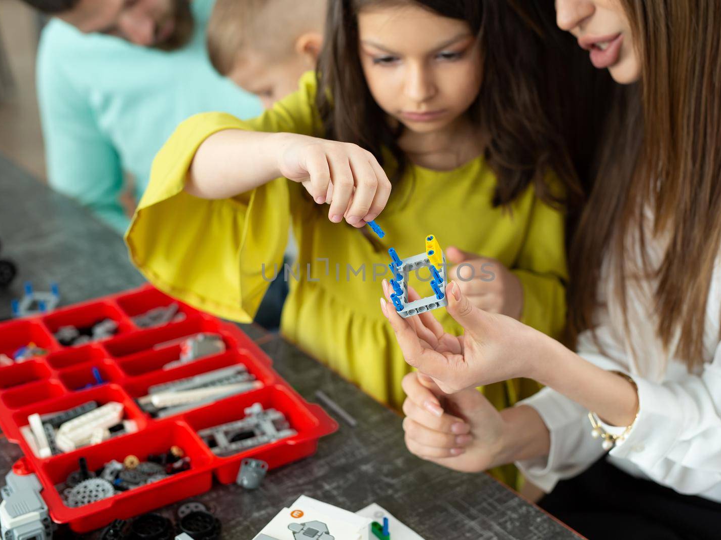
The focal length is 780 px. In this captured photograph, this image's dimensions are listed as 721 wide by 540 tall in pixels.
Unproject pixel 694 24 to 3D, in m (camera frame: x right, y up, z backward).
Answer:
(0.35, 0.26, -0.81)

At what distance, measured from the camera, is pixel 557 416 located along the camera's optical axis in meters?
0.97

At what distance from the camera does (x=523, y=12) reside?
892 mm

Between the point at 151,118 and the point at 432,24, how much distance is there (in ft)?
3.80

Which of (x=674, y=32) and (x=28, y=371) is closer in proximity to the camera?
(x=674, y=32)

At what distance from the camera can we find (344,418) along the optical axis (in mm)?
935

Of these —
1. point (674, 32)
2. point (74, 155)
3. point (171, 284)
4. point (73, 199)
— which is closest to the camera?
point (674, 32)

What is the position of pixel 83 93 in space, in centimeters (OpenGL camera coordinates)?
(-67, 43, -191)

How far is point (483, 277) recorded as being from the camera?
3.16ft

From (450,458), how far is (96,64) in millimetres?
1428

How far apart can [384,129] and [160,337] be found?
409 millimetres

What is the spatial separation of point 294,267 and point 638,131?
1.62 feet

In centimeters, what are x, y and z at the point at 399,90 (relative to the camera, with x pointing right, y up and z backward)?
(4, 20, -87)

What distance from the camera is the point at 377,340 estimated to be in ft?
3.48

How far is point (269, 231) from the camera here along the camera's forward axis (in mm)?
914

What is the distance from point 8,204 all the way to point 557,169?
3.55 feet

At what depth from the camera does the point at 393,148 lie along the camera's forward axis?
0.98 m

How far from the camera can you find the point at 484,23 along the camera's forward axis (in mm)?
863

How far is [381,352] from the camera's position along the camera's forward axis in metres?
1.06

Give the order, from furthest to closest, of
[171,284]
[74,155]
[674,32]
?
[74,155] > [171,284] > [674,32]

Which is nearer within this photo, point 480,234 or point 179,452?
point 179,452

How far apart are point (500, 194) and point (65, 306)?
2.16ft

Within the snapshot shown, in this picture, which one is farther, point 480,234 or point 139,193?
point 139,193
